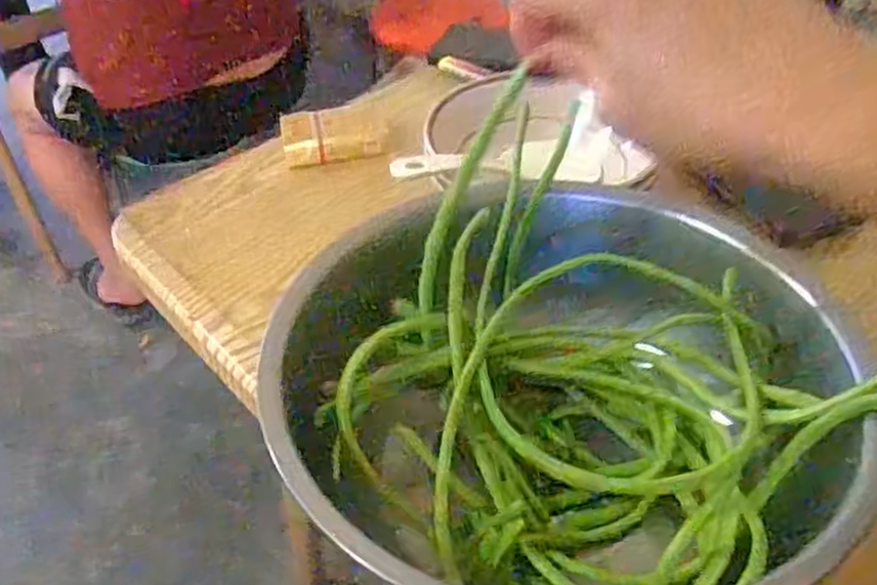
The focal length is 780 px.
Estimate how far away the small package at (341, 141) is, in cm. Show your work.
Endpoints: (282, 143), (389, 127)
Physical size ~ 9.5 cm
Size in pixels = sqrt((389 - 282)**2 + (143 - 127)**2) = 108 px
Distance = focal length * physical size / size in pixels = 780 * 9.5 / 108 = 68.6 cm
